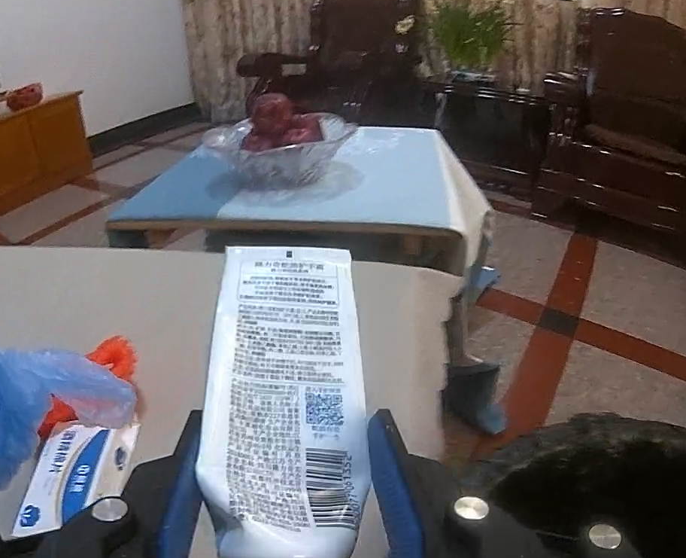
Seen from the camera, of the spot at (663, 392) and the spot at (648, 498) the further one is the spot at (663, 392).
Seen from the camera, of the spot at (468, 535) and the spot at (285, 231) the further one is the spot at (285, 231).
Seen from the camera, of the spot at (71, 23) and the spot at (289, 166) the further one is the spot at (71, 23).
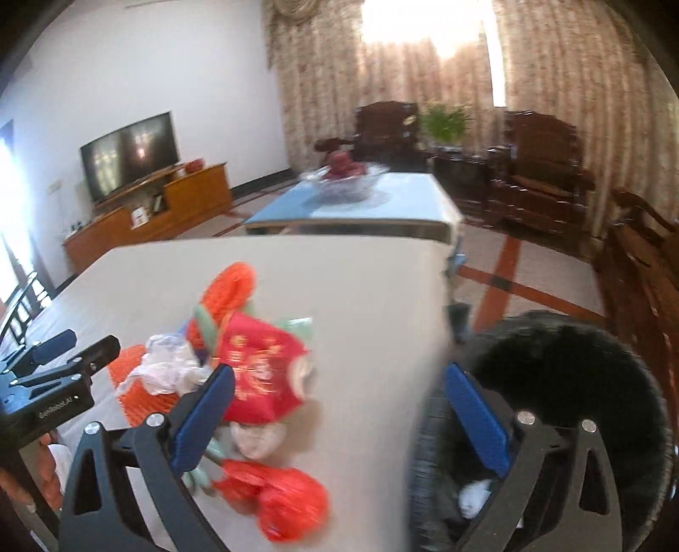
Seen from the camera, of the spot at (308, 161) and the spot at (338, 288) the further one is the spot at (308, 161).
Seen from the camera, of the spot at (148, 390) and the spot at (332, 136) the further one is the spot at (332, 136).
Seen from the camera, of the spot at (338, 128) and the spot at (549, 176) the further one is the spot at (338, 128).
